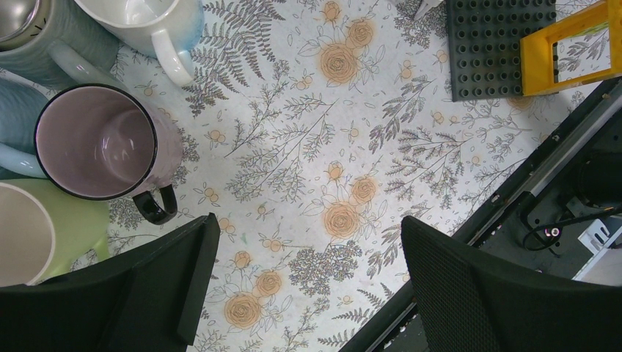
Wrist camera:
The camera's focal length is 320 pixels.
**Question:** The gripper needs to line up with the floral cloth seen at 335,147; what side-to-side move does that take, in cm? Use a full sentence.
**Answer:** The lateral move that lines the hand up with the floral cloth seen at 335,147 is 2.7 centimeters to the right.

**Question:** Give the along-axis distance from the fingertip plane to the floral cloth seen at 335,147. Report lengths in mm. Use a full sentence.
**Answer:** Counting only the direction the gripper points, the floral cloth seen at 335,147 is ahead of the jaw tips by 169 millimeters.

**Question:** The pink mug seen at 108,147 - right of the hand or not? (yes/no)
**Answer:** no

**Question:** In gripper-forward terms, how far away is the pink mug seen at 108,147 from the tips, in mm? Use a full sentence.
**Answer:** The pink mug seen at 108,147 lies ahead of the gripper tips, along the gripper axis, by 149 millimeters.

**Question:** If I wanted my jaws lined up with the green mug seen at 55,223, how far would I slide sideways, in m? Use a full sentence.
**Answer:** Seen from the wrist camera, the green mug seen at 55,223 is offset from the fingertips by 0.185 meters to the left.

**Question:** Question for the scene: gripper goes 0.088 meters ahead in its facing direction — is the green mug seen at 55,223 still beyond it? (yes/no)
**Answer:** no

